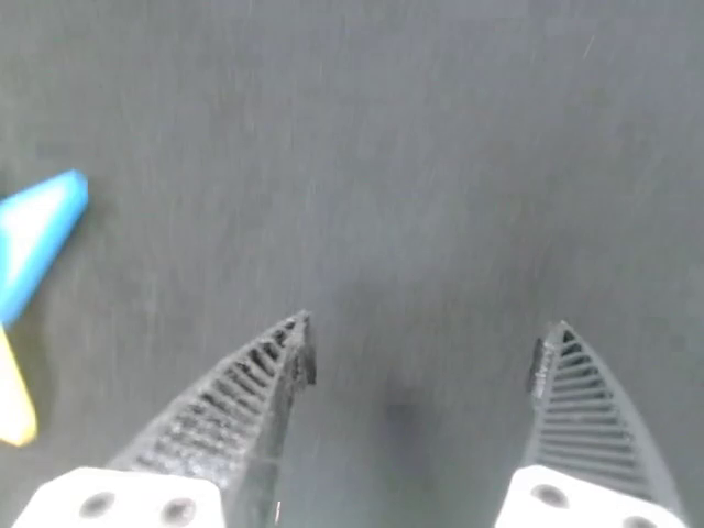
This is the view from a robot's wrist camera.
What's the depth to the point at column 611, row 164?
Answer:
198mm
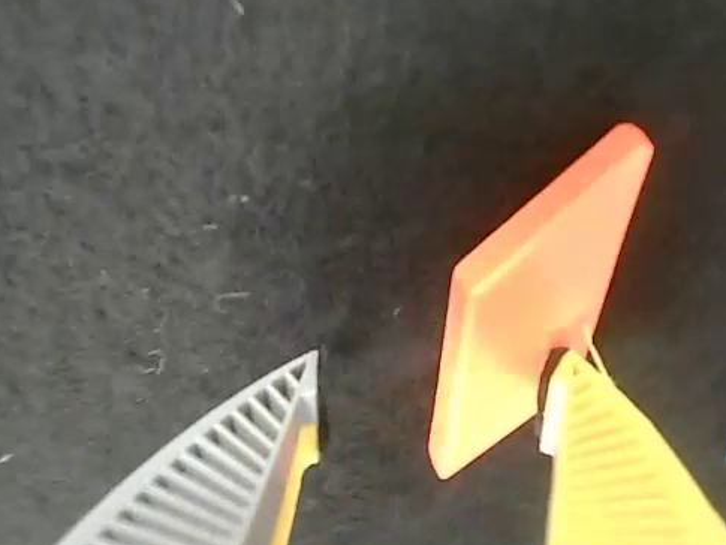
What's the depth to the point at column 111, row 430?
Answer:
135mm
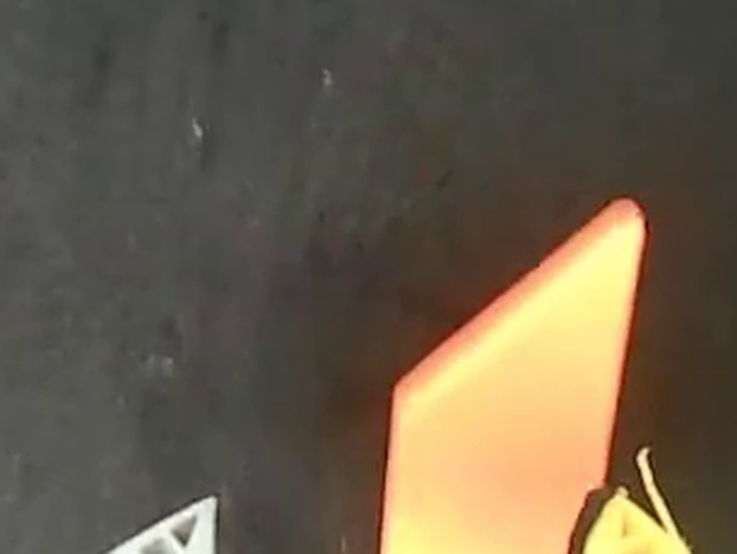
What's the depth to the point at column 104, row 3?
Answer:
121mm
